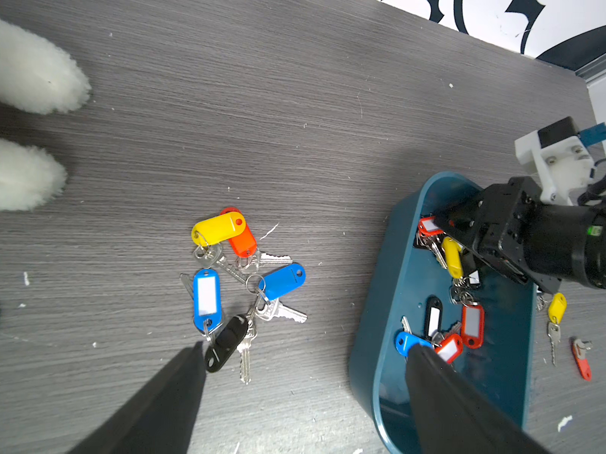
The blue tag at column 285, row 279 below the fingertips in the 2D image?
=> No
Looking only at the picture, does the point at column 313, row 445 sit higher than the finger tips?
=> No
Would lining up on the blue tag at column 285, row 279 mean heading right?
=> No
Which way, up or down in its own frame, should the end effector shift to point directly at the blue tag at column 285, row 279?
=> Down
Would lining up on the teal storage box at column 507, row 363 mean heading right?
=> Yes
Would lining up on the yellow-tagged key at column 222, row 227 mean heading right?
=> No
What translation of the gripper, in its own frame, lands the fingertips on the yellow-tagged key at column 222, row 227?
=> 7.1 cm left, 2.4 cm down and 14.2 cm forward
